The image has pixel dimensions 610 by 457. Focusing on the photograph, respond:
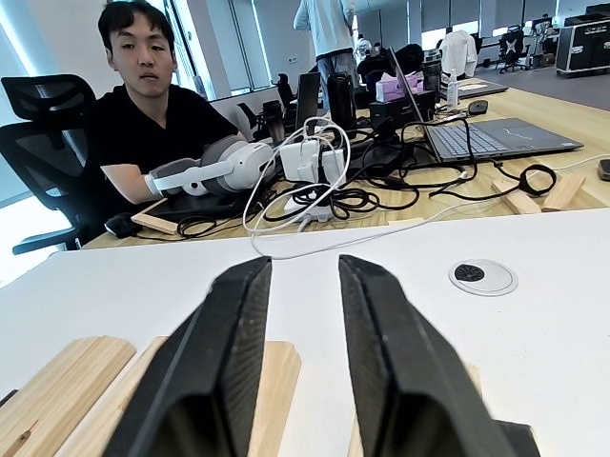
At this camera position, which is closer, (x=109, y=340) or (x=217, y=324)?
(x=217, y=324)

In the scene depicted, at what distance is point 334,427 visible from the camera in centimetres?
19.0

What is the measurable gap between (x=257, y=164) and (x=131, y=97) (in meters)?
0.502

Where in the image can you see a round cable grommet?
[483,276]

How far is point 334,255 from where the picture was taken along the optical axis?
14.85 inches

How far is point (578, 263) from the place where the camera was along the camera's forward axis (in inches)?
10.94

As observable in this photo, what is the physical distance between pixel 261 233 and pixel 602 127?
75.5 cm

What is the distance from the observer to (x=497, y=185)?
454 mm

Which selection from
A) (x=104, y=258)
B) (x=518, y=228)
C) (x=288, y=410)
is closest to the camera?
(x=288, y=410)

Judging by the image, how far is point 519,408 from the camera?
18.1cm

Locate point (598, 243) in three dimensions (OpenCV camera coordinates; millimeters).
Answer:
(303, -2, 295)

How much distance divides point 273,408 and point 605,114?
98.7cm

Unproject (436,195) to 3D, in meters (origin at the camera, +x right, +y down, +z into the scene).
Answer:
(0.223, -0.084, 0.491)

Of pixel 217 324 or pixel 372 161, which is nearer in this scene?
pixel 217 324

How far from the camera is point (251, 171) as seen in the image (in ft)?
1.967

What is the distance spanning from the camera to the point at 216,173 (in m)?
0.592

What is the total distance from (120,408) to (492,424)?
24.8 cm

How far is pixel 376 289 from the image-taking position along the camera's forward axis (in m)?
0.070
